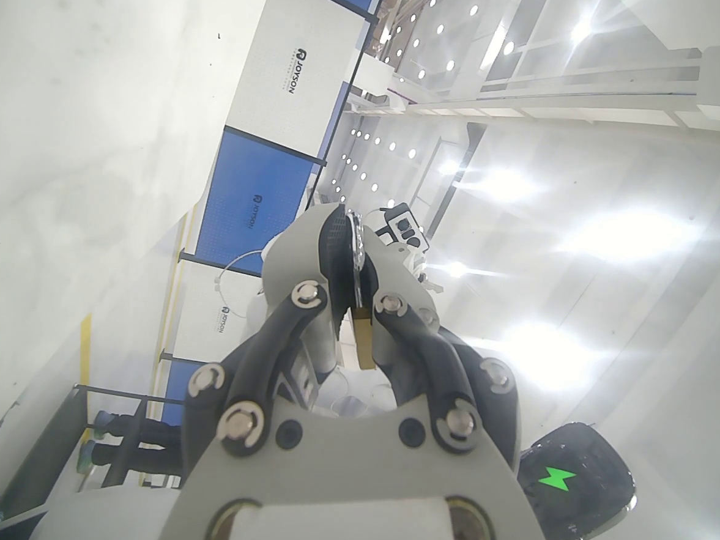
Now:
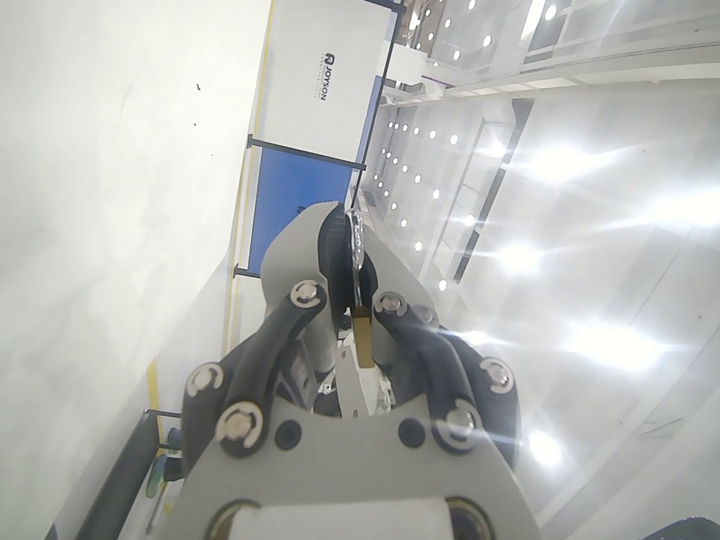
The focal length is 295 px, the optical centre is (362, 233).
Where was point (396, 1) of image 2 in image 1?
[370, 12]
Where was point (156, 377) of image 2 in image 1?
[90, 353]
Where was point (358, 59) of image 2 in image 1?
[330, 60]
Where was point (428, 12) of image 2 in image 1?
[399, 29]
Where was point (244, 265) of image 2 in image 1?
[191, 250]
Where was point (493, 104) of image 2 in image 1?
[450, 125]
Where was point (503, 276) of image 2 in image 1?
[446, 283]
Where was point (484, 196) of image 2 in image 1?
[435, 210]
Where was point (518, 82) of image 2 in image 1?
[474, 108]
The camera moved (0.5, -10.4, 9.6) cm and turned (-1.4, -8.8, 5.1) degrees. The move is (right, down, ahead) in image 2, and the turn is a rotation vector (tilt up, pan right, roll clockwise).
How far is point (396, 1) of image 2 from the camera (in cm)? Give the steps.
In image 1: (370, 12)
Lens distortion: too large to triangulate
Depth ≈ 243.5 cm
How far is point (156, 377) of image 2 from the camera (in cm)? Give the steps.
In image 1: (90, 353)
Lens distortion: too large to triangulate
Depth ≈ 188.6 cm
